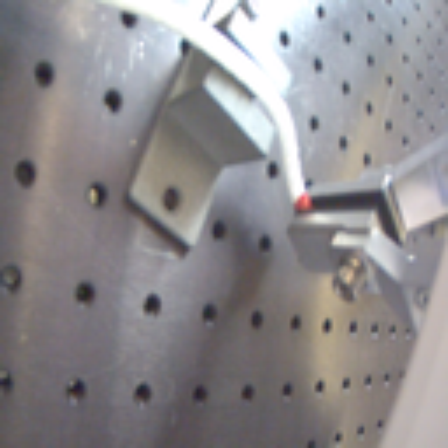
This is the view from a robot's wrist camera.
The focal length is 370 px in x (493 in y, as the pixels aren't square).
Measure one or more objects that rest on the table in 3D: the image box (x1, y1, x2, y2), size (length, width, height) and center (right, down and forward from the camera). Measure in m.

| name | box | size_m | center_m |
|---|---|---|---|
| gray metal bracket | [130, 49, 273, 248] | [0.046, 0.029, 0.029] | [-0.007, -0.020, 0.124] |

